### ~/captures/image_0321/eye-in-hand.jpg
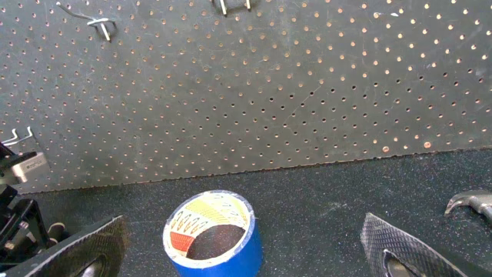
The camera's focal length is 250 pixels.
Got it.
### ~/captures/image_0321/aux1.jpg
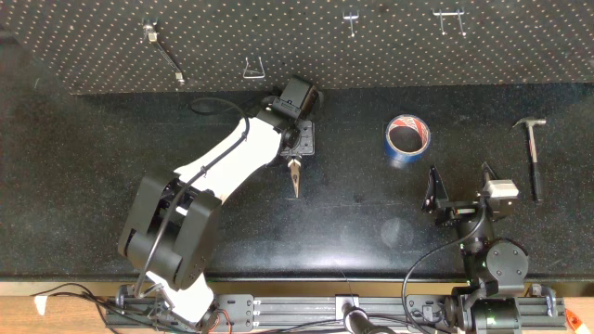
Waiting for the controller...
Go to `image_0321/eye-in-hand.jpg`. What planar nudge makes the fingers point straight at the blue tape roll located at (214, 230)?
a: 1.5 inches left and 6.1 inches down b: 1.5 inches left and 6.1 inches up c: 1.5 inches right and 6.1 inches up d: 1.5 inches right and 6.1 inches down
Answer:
a
